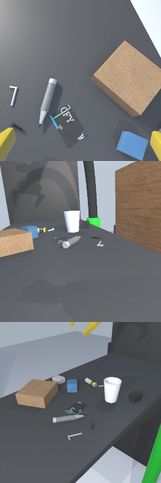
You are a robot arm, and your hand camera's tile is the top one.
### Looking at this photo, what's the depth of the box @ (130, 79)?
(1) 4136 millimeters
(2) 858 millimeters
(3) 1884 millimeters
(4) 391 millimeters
4

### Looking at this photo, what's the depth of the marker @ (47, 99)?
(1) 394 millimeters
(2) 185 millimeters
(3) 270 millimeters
1

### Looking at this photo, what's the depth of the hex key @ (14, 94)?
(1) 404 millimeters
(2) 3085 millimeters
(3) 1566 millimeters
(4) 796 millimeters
1

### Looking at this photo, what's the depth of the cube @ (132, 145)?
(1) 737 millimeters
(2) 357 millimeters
2

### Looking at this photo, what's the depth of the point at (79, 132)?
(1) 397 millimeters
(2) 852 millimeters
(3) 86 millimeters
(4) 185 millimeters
1

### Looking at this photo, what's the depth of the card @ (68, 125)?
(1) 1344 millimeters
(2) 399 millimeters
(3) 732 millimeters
2

